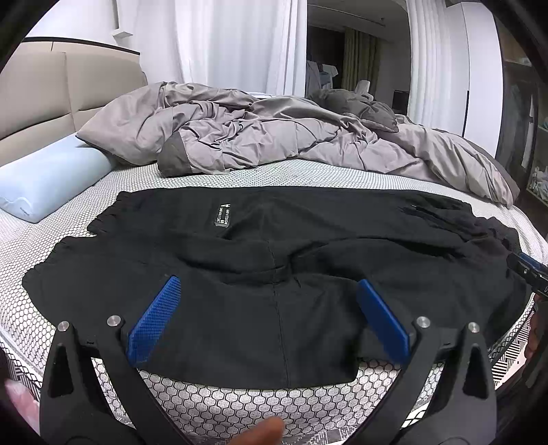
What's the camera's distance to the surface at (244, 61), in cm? 171.7 centimeters
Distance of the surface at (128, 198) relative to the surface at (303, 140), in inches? 24.0 inches
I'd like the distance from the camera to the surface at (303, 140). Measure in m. 0.740 meters
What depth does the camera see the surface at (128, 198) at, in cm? 41.9 centimeters
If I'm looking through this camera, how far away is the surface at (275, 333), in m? 0.195 meters
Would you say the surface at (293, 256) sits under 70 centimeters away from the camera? yes
